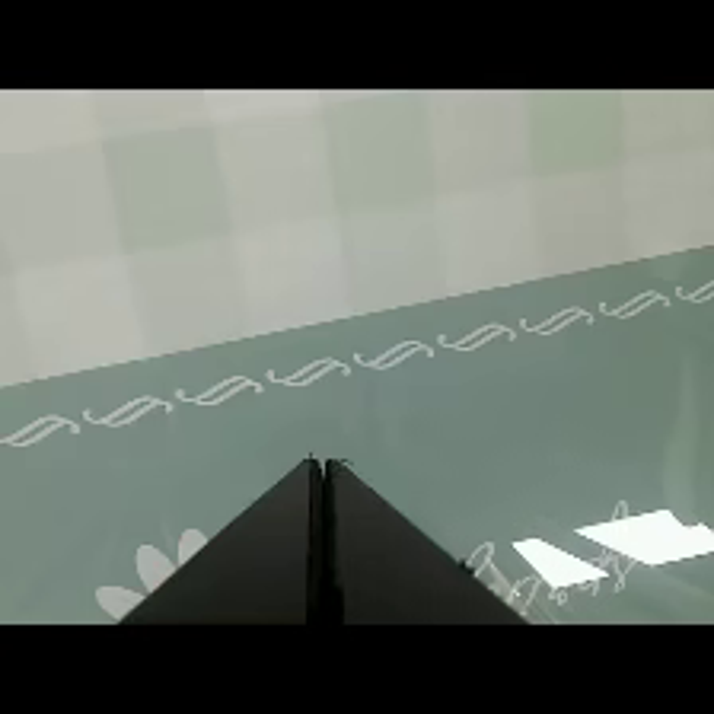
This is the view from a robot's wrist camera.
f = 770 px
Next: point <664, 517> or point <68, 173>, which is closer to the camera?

I'd say point <68, 173>.

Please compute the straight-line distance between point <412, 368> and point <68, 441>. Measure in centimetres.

Just about 13.7 cm.

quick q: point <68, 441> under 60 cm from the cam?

Yes.

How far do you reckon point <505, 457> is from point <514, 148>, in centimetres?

About 12.8 cm.

